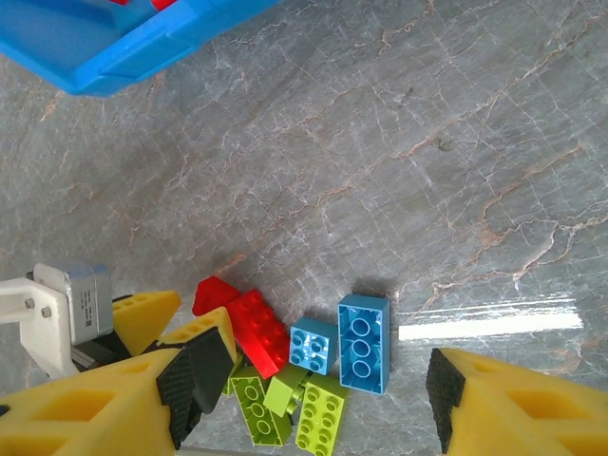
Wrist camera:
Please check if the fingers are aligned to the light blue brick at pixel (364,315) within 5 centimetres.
no

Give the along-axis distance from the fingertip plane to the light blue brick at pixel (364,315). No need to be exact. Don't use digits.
thirteen centimetres

